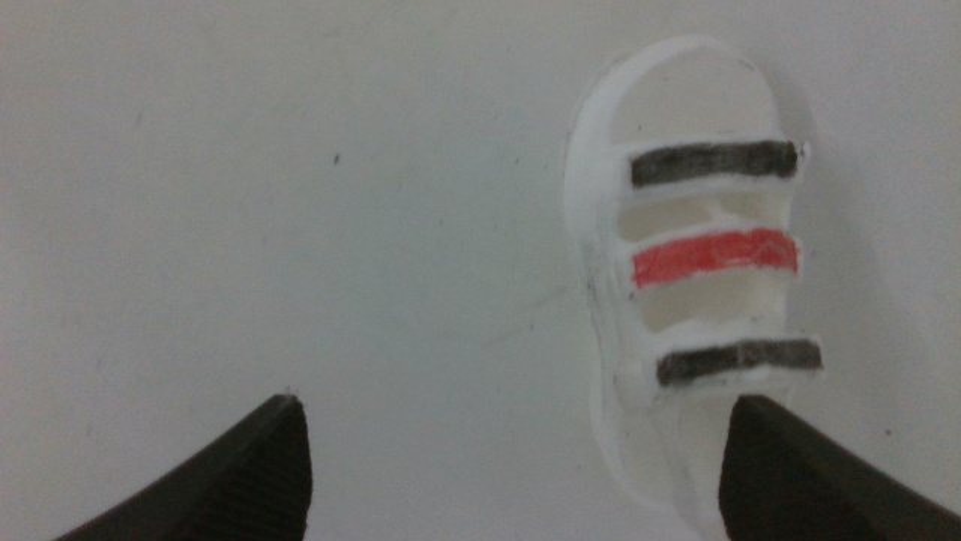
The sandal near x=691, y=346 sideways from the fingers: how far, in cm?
Right 4.6 cm
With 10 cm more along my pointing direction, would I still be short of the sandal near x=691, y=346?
No
